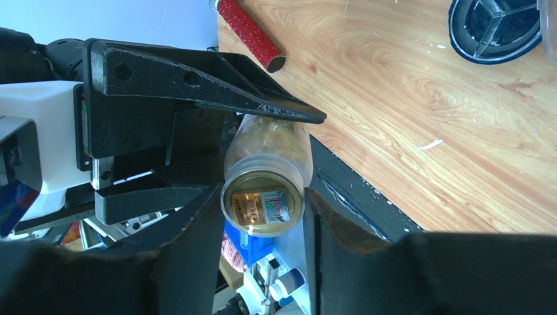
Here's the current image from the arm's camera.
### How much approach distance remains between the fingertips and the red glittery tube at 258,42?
approx. 39 centimeters

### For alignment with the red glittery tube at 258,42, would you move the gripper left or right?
left

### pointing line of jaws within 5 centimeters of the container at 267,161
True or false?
true

